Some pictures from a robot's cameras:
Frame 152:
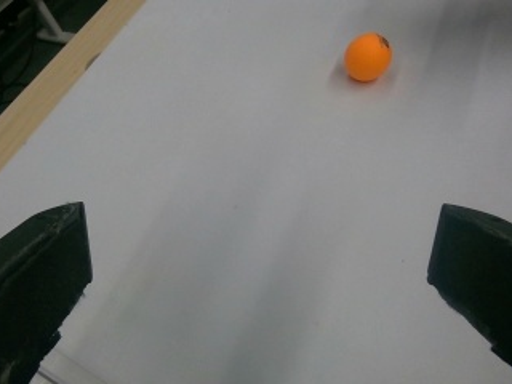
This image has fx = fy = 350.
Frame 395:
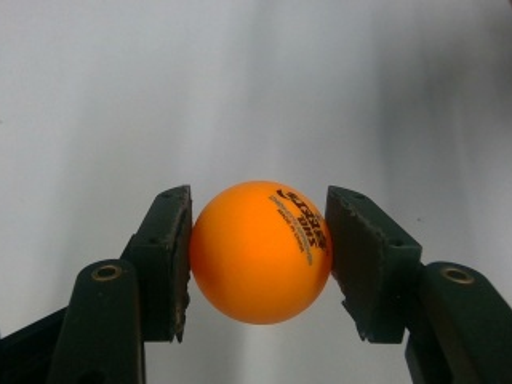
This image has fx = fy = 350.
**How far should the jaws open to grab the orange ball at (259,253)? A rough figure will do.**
around 3 centimeters

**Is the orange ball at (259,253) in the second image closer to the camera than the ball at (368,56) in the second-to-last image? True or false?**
true

